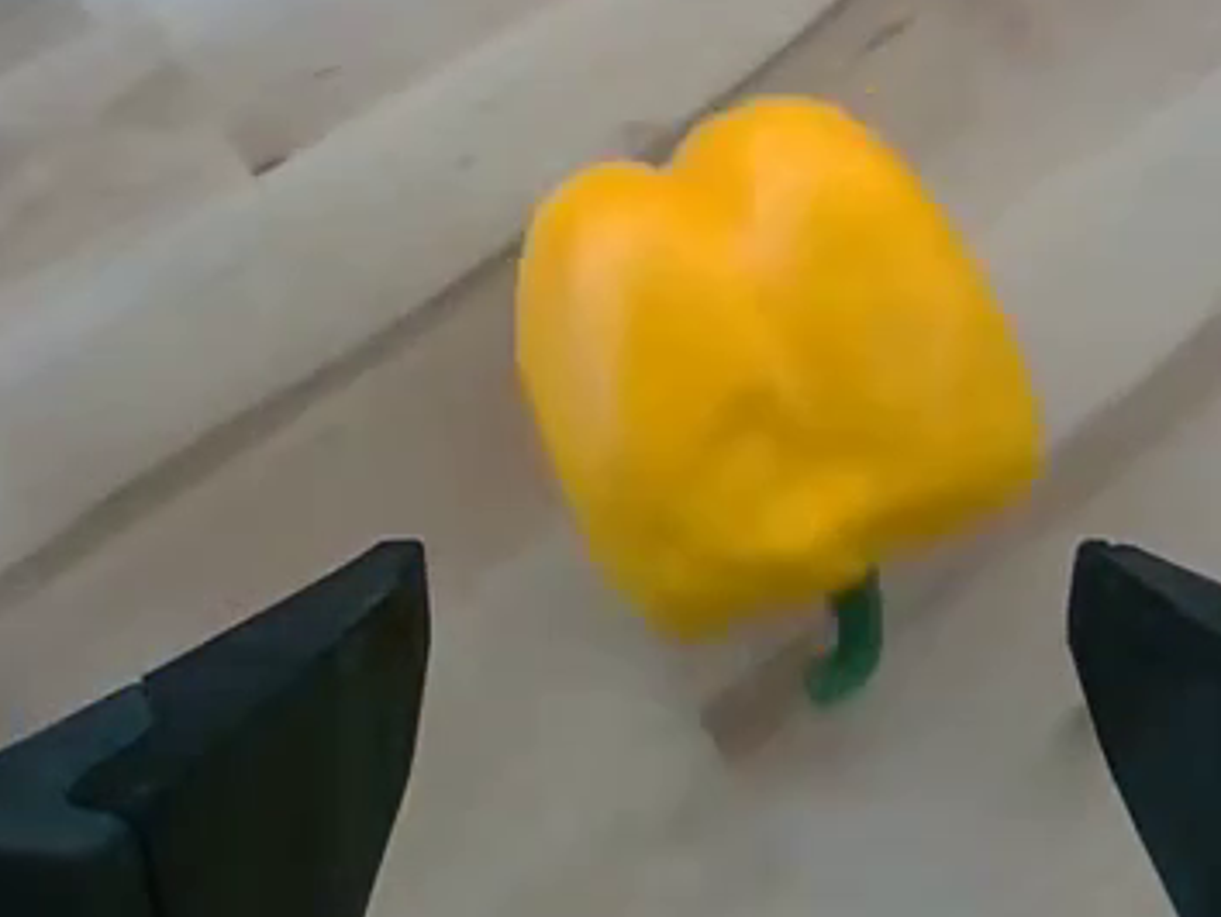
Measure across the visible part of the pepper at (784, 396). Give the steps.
True size ≈ 6.8 cm
Edges: (569, 505), (991, 293)
Apparent size = √((991 - 569)² + (505 - 293)²) = 472 px
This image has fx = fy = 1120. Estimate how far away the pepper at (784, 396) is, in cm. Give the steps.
Distance from the camera = focal length · true size / apparent size = 1120 · 6.8 / 472 = 16.1 cm
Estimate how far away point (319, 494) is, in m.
0.21
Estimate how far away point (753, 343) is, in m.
0.15
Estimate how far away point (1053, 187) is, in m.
0.23
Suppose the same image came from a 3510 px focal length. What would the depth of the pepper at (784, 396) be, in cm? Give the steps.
Distance from the camera = focal length · true size / apparent size = 3510 · 6.8 / 472 = 50.6 cm
